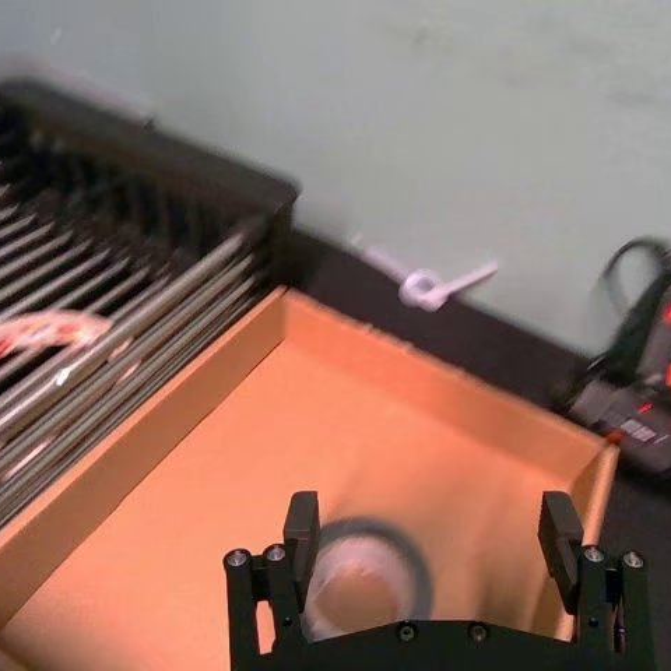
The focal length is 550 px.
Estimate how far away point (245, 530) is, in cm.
25.2
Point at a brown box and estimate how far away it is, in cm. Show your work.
Location: (105, 576)
Edge pixels: (36, 500), (603, 446)
Span in the image = √((603 − 36)² + (500 − 446)²) = 570 px
True span ≈ 24.8 cm
Depth = focal length × true span ÷ span in the image = 550 × 24.8 ÷ 570 = 23.9 cm
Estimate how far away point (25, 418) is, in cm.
19.5
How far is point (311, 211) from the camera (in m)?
0.419
